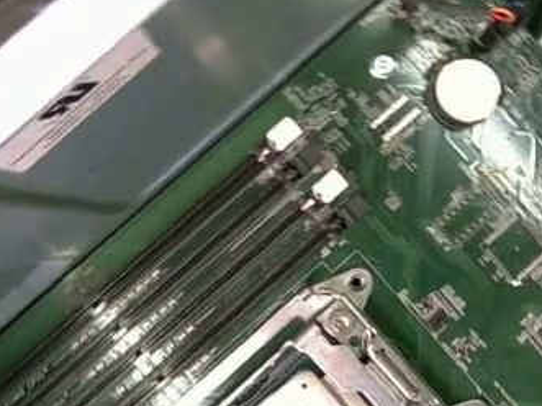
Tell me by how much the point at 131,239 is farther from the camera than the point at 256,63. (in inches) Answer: I'd say 1.4in.
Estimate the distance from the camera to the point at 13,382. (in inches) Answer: It's about 8.0in away.
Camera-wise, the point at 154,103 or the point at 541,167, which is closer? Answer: The point at 154,103 sits closer.
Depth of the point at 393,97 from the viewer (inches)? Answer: 8.2in or so.
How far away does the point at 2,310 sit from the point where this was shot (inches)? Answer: That's 7.4in.
